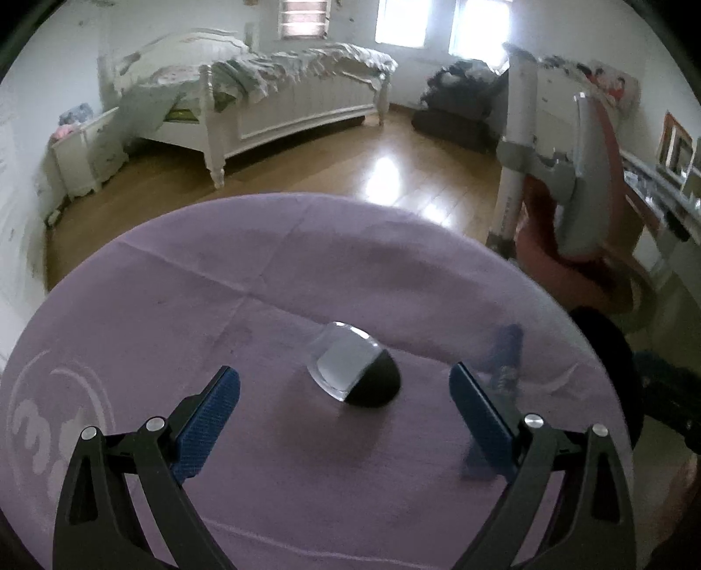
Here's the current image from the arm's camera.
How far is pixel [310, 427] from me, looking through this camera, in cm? ~13 centimetres
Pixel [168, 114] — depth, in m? ~1.22 metres
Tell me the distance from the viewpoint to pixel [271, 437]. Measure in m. ~0.12 metres
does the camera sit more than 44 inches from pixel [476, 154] yes
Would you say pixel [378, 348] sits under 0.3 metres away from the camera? yes
